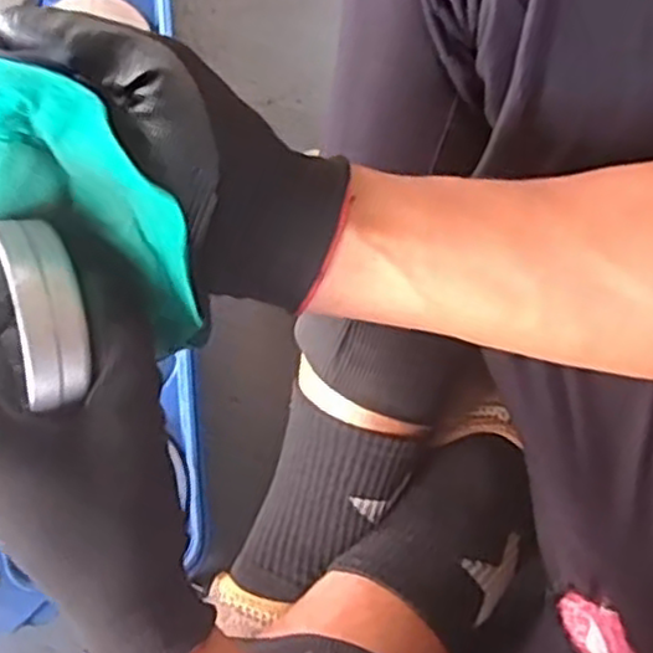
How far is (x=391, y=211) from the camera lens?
0.338 meters

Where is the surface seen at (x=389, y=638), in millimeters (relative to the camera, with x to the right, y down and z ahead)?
(29, 154, 414)

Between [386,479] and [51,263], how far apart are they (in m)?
0.238

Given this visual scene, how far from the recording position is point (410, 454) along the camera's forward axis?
1.496 feet

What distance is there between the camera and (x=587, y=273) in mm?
342

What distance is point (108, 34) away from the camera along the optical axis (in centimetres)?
30.4

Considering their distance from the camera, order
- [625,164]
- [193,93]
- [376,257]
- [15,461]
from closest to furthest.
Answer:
1. [15,461]
2. [193,93]
3. [376,257]
4. [625,164]

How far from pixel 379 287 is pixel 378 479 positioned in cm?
15.3

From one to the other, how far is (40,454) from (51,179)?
4.03 inches

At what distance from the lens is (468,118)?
1.284ft

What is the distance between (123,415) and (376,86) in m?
0.199

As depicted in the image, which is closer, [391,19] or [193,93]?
[193,93]

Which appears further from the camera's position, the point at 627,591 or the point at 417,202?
the point at 627,591

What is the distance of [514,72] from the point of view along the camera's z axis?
1.214ft

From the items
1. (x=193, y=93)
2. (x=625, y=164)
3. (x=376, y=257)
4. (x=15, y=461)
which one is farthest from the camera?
(x=625, y=164)

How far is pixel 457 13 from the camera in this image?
1.239ft

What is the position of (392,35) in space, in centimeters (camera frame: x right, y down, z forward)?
(2.8, -13.3, 38.6)

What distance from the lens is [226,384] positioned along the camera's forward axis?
56.0cm

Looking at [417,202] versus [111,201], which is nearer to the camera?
[111,201]

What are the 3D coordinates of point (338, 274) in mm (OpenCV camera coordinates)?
(3, -21, 337)

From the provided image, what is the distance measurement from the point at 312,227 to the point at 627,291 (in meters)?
0.125

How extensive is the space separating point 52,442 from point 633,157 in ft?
0.883

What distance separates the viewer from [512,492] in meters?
0.500
